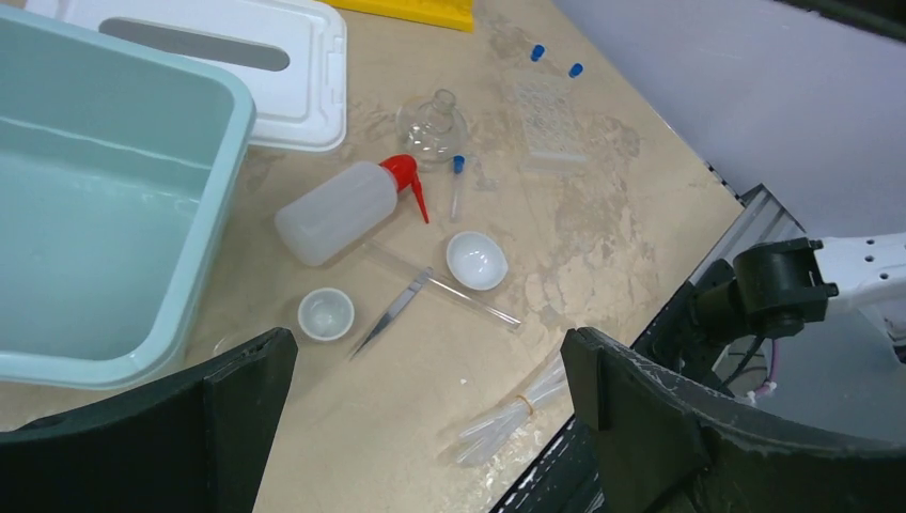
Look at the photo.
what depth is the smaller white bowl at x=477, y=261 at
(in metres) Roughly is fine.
Roughly 0.47 metres.
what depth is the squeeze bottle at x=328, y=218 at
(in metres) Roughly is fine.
Roughly 0.40 metres.
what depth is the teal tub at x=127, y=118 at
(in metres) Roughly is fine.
Roughly 0.34 metres.
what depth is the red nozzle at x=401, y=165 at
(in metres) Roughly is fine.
Roughly 0.45 metres.
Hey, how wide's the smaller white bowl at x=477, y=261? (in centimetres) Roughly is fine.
Roughly 7 centimetres.
